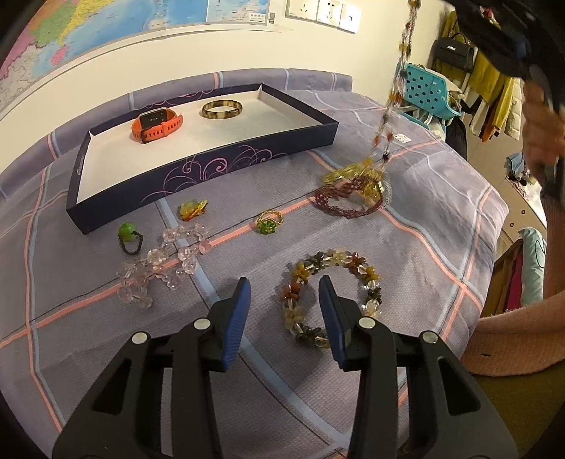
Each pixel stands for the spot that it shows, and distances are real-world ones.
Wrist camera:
What's the straight distance from the spot at pixel (320, 243) over to the spot at pixel (191, 144)? About 18.2 cm
The spot at pixel (218, 243): less than 10 cm from camera? Return a boolean. False
Quick sanity check: the spot at pixel (320, 243) more than 10 cm out from the camera? Return a boolean. True
how far is it the spot at pixel (419, 328) to the spot at pixel (177, 220) About 19.6 cm
how much behind the spot at pixel (177, 220) is the spot at pixel (259, 88) About 16.9 cm
Can you see whether the spot at pixel (419, 328) or the spot at pixel (265, 57) is farther from the camera? The spot at pixel (265, 57)
